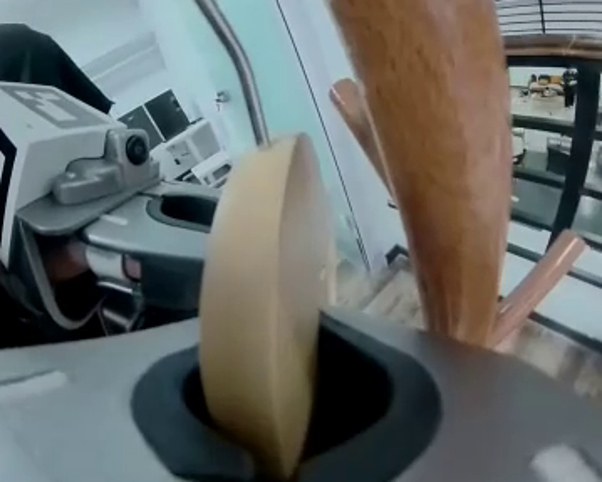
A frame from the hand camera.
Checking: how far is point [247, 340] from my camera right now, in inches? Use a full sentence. Point [247, 340] is at a depth of 3 inches.
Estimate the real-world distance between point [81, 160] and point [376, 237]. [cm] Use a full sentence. The 3D distance between point [81, 160] and point [376, 237] comes to 125 centimetres.
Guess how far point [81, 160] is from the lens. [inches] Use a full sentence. Point [81, 160] sits 4 inches from the camera.
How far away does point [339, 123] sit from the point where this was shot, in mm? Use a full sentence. The depth of point [339, 123] is 843 millimetres.
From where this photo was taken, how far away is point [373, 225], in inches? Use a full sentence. The camera sees point [373, 225] at a depth of 47 inches.
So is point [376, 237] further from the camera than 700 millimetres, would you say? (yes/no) yes
